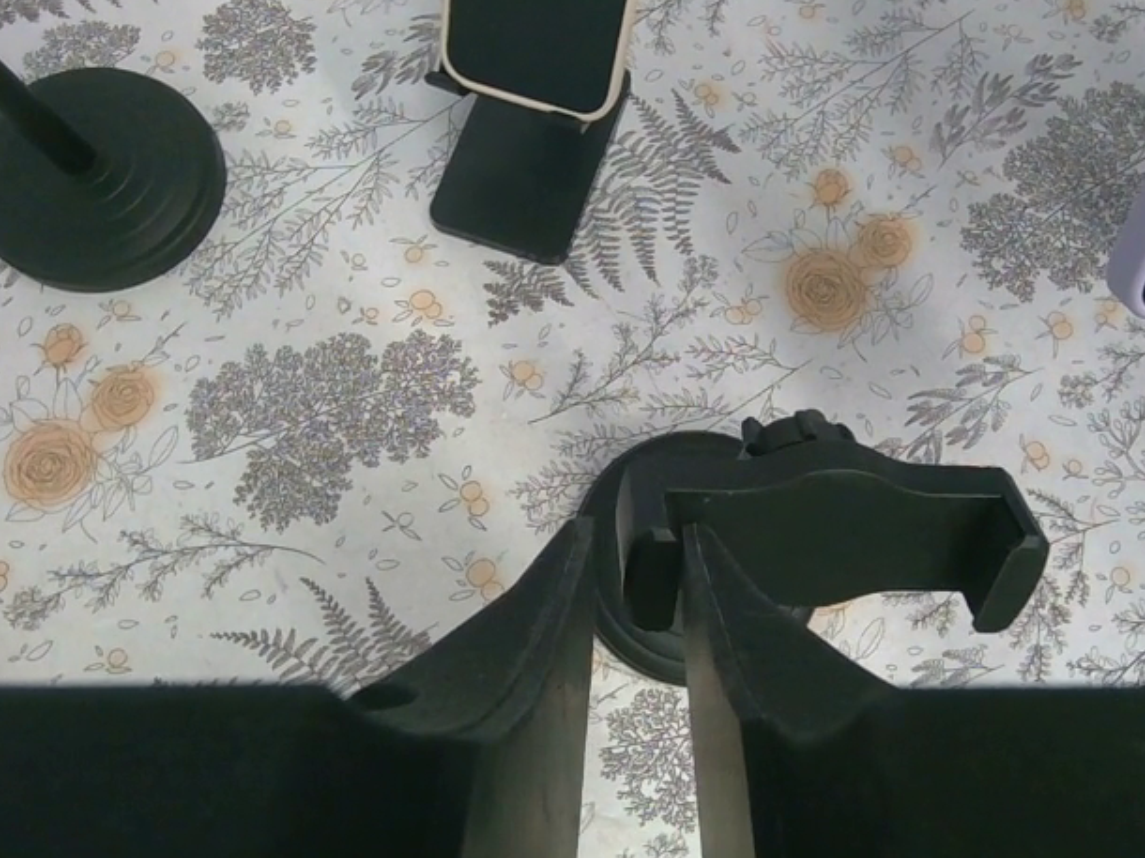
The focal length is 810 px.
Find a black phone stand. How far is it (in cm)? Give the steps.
Location: (507, 203)
Edges: (464, 127), (594, 176)
Size in pixels = √((594 − 464)² + (176 − 127)²) = 139 px
True size ≈ 6.9 cm
Depth = focal length × true size / size in pixels = 810 × 6.9 / 139 = 40.2 cm
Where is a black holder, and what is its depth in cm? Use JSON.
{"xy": [94, 166], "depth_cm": 36.8}
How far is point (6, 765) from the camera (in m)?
0.032
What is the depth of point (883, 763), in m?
0.036
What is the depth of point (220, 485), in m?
0.358
